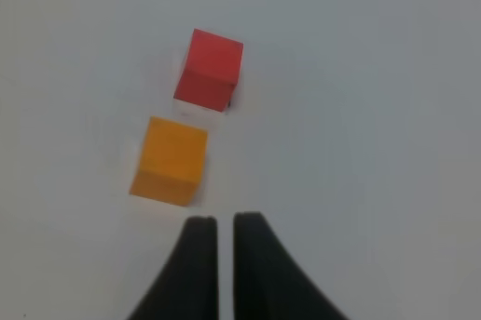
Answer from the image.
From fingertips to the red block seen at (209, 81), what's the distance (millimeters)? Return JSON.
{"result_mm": 288}
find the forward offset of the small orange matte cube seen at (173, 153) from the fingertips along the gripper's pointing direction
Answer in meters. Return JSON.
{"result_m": 0.216}
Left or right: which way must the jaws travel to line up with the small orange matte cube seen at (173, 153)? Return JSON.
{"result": "left"}
